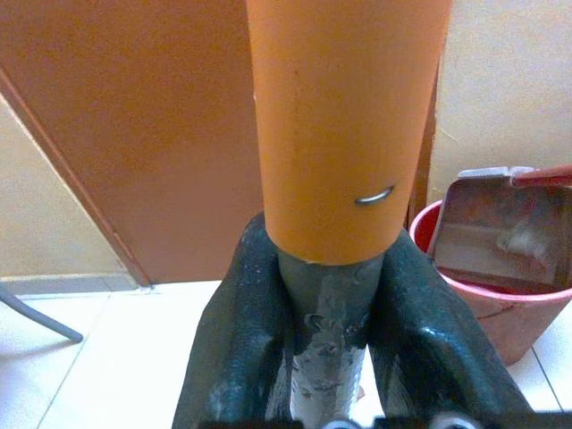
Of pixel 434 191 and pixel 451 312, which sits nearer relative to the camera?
pixel 451 312

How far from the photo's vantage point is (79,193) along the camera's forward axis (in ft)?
2.874

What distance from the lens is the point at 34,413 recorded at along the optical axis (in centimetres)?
87.2

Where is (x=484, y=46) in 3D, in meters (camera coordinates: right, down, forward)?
(0.324, -0.282, 0.605)

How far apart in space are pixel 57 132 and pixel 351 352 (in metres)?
0.896

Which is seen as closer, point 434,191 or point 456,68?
point 456,68

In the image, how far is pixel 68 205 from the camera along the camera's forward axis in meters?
0.908

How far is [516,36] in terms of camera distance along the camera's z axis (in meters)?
0.593

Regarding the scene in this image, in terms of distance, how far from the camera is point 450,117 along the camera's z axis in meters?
0.698

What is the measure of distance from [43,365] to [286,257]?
1.188 m

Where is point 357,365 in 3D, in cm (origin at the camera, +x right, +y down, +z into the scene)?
(1.6, 3.6, 8.6)

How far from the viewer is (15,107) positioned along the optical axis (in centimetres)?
74.1

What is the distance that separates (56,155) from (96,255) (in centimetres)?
33.2

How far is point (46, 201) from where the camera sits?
906mm

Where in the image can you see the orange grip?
(348, 125)

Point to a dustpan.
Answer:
(500, 232)

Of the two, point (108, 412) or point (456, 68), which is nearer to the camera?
point (456, 68)

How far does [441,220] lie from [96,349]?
93.4 cm

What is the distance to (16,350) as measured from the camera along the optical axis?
101.2 cm
